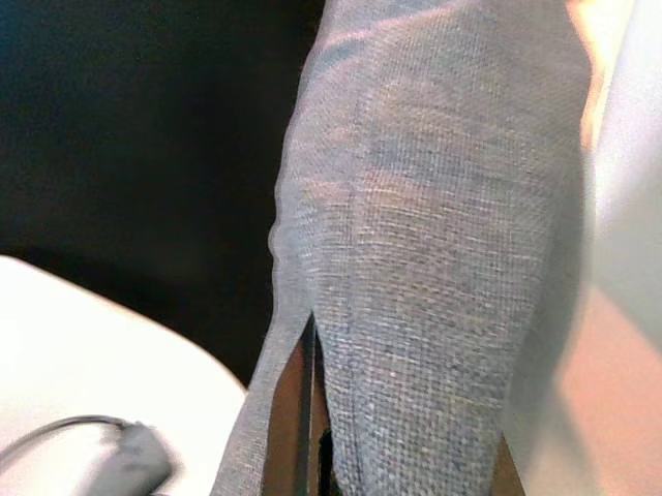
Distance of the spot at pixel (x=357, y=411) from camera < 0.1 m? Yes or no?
yes
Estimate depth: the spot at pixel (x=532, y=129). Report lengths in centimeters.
around 9.2 cm
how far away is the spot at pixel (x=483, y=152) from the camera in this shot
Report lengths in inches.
around 3.2 in
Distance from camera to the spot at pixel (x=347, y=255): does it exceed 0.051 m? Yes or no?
yes
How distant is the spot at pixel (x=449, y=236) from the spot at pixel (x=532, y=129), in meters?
around 0.040 m
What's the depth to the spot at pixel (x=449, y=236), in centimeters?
around 7.0 cm
